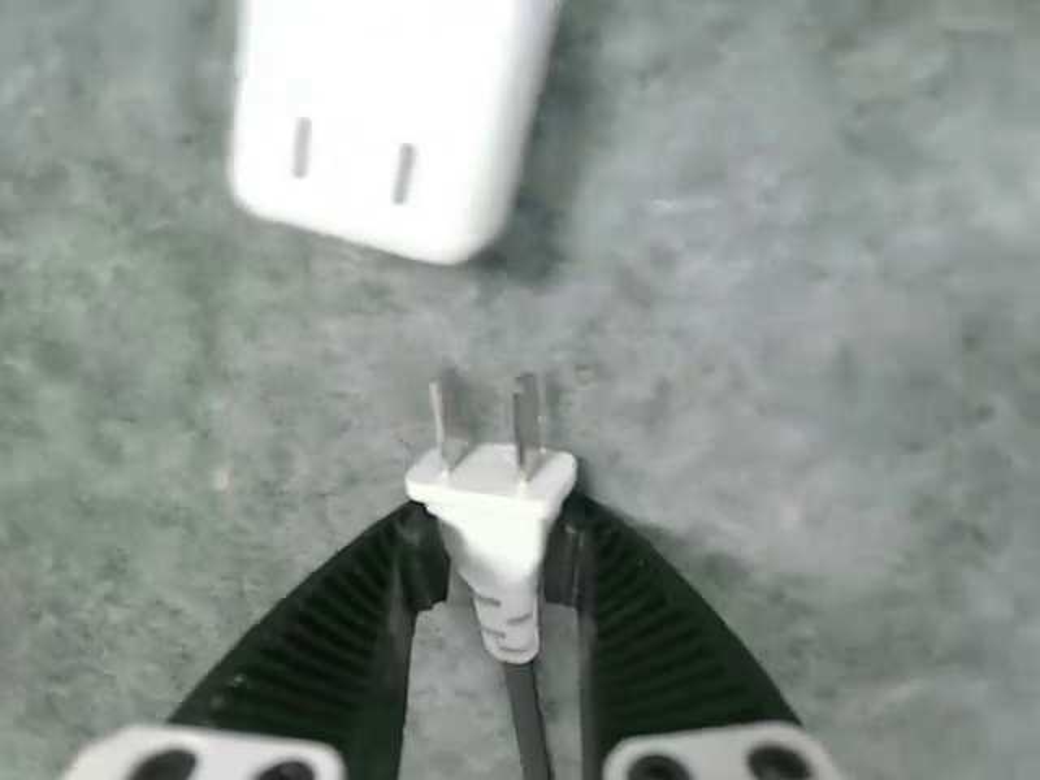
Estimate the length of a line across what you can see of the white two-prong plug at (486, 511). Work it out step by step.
Actual size: about 2.4 cm
Opposite edges: (407, 494), (552, 526)
Apparent size = sqrt((552 - 407)^2 + (526 - 494)^2) = 148 px
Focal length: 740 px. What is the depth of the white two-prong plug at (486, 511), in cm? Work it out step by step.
Depth = focal length * actual size / apparent size = 740 * 2.4 / 148 = 12.0 cm
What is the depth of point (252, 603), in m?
0.161
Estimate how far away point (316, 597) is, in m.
0.099
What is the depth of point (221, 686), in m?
0.085
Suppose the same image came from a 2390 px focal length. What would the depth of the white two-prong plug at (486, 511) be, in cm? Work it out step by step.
Depth = focal length * actual size / apparent size = 2390 * 2.4 / 148 = 38.8 cm
